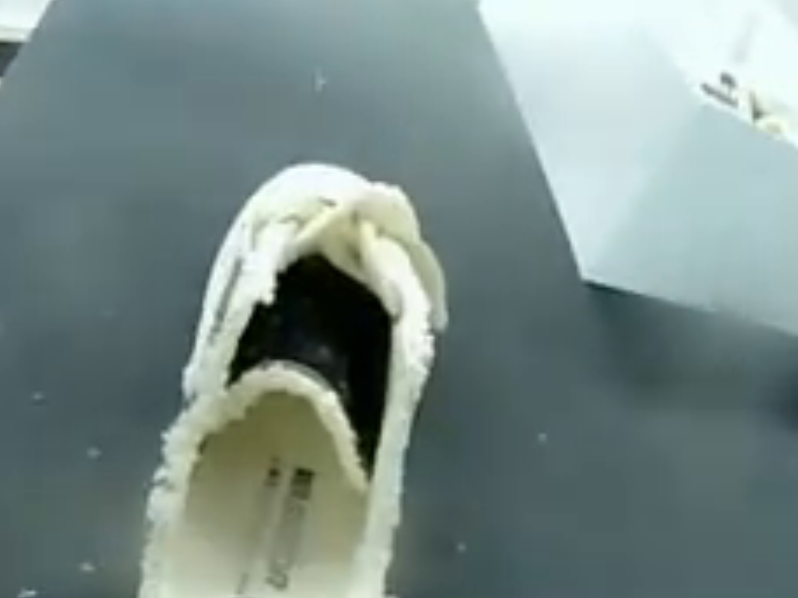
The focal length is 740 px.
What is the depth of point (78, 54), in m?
0.440
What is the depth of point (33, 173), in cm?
36.8
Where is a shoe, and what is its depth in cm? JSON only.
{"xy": [271, 526], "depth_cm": 25.7}
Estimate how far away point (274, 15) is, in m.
0.522
